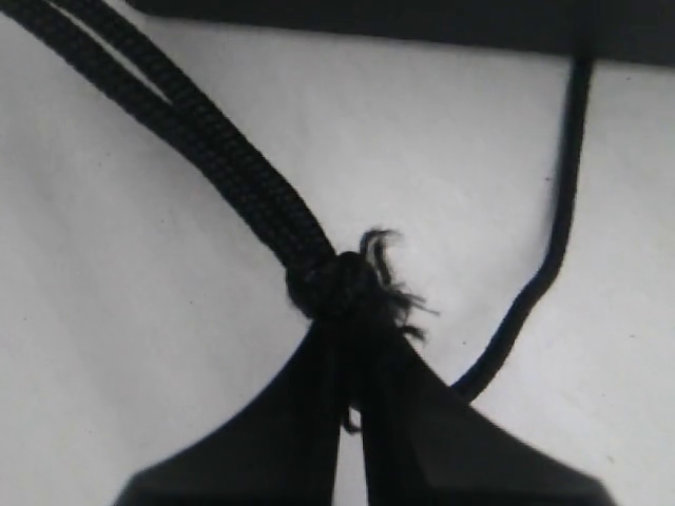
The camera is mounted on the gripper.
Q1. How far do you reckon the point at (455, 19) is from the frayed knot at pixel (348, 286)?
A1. ~0.10 metres

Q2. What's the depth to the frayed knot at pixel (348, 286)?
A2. About 0.11 metres.

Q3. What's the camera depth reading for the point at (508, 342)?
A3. The point at (508, 342) sits about 0.21 metres away.

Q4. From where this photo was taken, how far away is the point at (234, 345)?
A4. I'd estimate 0.21 metres.

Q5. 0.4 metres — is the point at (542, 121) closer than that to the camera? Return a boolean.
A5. True

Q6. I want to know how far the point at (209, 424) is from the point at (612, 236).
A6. roughly 0.18 metres

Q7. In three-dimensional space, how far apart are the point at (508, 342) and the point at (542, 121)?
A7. Looks like 0.09 metres.

